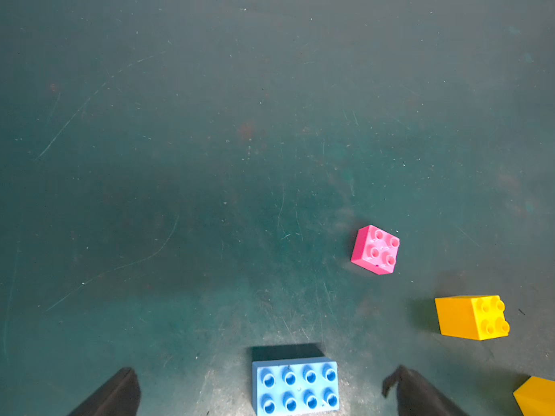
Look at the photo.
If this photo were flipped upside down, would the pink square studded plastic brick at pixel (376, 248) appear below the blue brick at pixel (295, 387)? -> yes
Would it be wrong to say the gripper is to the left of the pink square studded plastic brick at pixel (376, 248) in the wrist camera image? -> no
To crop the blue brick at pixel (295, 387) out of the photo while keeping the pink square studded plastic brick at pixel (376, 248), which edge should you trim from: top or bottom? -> bottom
